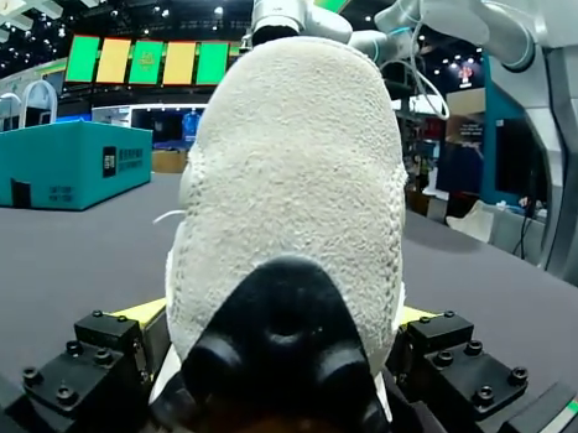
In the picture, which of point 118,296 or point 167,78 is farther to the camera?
point 167,78

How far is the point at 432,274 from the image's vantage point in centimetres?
21.6

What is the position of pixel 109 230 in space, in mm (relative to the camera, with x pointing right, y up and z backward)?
(-212, -18, -258)

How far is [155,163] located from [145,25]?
4.032 m

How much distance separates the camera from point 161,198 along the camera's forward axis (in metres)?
0.455

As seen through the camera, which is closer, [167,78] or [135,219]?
[135,219]

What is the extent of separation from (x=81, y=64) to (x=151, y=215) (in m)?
6.143

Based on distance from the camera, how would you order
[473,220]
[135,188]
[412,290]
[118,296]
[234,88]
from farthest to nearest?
[473,220]
[135,188]
[412,290]
[118,296]
[234,88]

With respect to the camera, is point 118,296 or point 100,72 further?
point 100,72

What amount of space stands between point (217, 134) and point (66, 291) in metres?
0.171

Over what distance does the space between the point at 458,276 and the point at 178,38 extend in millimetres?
6133

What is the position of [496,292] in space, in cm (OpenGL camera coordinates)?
(18.6, -7.0, -17.3)

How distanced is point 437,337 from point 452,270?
0.203 metres

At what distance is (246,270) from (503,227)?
4.041 ft

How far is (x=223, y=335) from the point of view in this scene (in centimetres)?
4.9

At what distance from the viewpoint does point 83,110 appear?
150.65 inches

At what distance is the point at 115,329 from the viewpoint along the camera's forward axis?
0.060m

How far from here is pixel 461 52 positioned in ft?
11.584

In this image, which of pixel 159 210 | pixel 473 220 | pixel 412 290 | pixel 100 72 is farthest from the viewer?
pixel 100 72

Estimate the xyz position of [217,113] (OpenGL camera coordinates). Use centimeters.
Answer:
(-1.8, 2.6, -6.1)

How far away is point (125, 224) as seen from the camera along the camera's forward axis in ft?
0.940

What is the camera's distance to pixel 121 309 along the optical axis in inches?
5.10

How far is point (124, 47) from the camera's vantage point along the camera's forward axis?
12.689ft
